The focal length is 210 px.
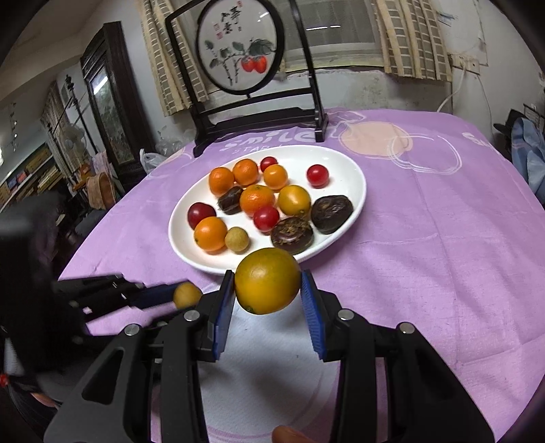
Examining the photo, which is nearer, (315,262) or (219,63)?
(315,262)

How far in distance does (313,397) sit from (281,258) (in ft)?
0.35

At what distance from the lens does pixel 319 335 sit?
0.237 ft

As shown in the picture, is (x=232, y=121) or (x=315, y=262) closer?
(x=315, y=262)

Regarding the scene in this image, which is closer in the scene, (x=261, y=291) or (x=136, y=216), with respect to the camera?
(x=261, y=291)

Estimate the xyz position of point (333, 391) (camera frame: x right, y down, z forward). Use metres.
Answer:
(0.045, 0.119, 0.107)

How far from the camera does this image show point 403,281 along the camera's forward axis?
15.3 centimetres

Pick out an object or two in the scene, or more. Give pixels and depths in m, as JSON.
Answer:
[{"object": "white plate", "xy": [339, 172], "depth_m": 0.270}, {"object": "black framed round painting stand", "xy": [238, 68], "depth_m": 0.410}, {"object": "large yellow-orange fruit", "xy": [267, 285], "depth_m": 0.106}]

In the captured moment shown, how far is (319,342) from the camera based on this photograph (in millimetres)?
71

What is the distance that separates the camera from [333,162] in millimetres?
283

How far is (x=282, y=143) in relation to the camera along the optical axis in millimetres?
422

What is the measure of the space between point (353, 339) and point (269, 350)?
0.346 ft

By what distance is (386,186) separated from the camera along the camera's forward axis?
253 millimetres

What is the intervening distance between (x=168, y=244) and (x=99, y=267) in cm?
16.6

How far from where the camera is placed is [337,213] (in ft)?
0.62

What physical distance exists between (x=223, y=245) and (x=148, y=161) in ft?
3.92

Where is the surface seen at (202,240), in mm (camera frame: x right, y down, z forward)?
(-71, 18, 213)

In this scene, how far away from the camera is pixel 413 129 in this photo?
0.34 metres
